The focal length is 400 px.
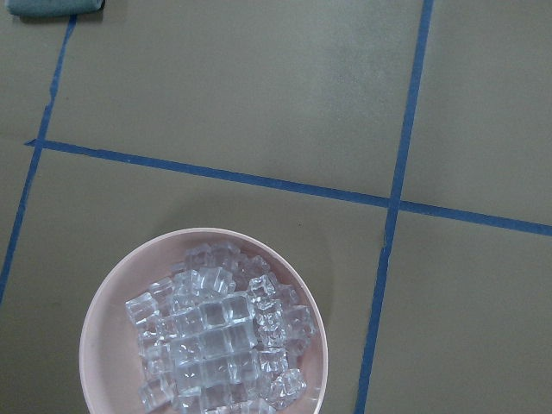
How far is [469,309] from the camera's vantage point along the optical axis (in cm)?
38.4

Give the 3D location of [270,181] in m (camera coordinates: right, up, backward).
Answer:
(-0.007, 0.026, -0.423)

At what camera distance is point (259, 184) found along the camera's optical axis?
42.4cm

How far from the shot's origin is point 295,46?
0.438 metres

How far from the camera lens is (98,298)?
330 mm

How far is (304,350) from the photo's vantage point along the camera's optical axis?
1.145 ft

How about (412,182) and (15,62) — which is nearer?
(412,182)

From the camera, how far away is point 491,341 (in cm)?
37.8

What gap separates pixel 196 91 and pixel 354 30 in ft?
0.607

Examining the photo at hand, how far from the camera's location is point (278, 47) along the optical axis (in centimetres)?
44.0

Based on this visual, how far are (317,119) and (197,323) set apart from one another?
0.238 metres

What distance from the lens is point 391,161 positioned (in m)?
0.410

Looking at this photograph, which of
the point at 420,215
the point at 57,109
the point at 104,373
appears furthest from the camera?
the point at 57,109

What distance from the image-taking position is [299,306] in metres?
0.347

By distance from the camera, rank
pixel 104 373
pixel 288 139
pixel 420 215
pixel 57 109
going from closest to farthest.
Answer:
pixel 104 373 < pixel 420 215 < pixel 288 139 < pixel 57 109

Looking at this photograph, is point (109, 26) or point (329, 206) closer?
point (329, 206)

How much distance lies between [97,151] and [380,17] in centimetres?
34.6

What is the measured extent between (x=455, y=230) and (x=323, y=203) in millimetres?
133

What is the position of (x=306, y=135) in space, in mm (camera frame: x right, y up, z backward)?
(31, 74, -424)

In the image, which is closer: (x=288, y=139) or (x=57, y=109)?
(x=288, y=139)

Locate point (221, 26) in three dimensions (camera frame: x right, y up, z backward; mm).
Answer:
(-63, 204, -452)

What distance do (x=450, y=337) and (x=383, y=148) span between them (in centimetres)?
19.6

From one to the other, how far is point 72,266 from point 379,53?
0.405m
